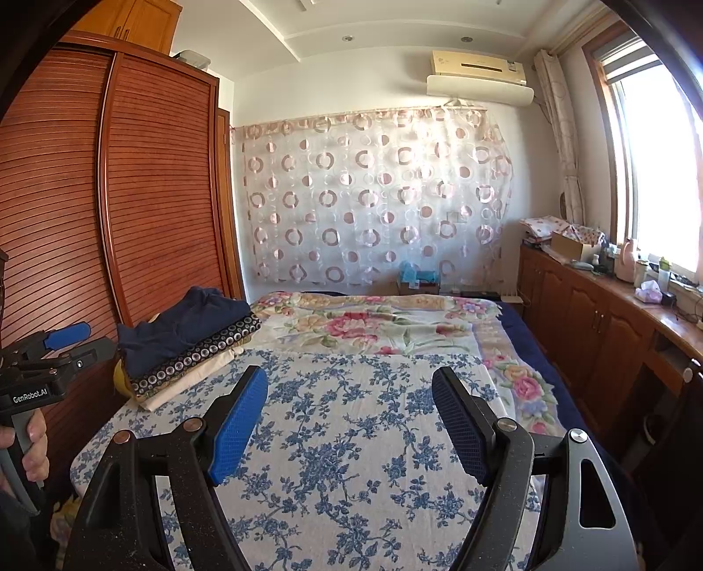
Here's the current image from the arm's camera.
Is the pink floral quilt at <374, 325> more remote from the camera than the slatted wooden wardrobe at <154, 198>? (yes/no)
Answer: Yes
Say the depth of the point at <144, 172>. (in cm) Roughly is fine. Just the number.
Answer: 71
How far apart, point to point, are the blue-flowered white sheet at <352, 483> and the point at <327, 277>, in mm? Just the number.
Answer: 2117
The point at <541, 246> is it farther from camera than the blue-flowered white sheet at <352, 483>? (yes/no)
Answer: Yes
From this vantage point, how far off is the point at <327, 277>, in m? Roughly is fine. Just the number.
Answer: 2.31
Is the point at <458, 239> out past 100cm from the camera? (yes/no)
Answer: Yes
